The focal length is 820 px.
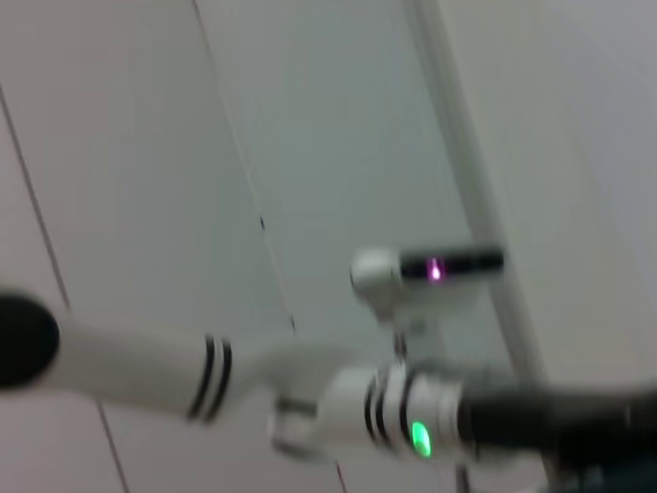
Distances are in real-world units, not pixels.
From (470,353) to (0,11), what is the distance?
3.232ft

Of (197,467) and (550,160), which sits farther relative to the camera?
(197,467)

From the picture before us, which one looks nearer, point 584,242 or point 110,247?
point 584,242

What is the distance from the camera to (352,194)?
1.407 meters

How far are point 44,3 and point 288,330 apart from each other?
0.694m

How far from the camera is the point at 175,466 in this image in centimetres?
140.1

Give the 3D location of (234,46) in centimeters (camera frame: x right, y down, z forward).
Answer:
(-16.1, -34.2, 142.6)

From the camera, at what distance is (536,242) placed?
1217 millimetres

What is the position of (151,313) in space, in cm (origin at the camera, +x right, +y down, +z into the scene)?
(-30.1, 11.4, 142.8)

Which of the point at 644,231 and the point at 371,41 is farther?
the point at 371,41

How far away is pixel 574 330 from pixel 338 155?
49.8 cm

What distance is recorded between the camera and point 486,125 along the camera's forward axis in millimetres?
1283

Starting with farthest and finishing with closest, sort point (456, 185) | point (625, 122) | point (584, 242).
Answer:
point (456, 185) > point (584, 242) > point (625, 122)

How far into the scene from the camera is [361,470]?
140.6 centimetres

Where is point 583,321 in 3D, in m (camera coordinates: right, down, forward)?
(0.357, 0.105, 1.136)

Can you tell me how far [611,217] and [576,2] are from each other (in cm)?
25.6

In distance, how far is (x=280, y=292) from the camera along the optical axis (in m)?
1.426

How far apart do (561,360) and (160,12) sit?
34.82 inches

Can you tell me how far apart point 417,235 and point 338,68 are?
31.5 cm

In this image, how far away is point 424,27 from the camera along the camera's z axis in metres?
1.425

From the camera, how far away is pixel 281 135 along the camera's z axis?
1.419 meters

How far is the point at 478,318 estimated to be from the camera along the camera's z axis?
54.74 inches

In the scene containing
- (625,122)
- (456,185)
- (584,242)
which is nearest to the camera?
(625,122)
